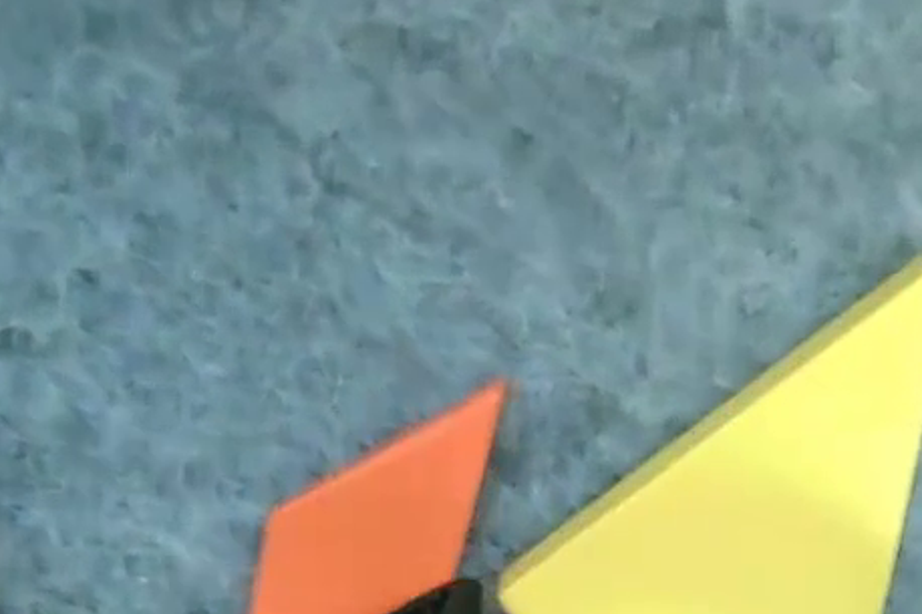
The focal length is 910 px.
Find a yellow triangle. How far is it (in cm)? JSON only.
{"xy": [709, 596], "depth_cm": 11.6}
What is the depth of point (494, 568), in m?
0.125
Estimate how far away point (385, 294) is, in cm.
11.6
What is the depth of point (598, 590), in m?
0.116
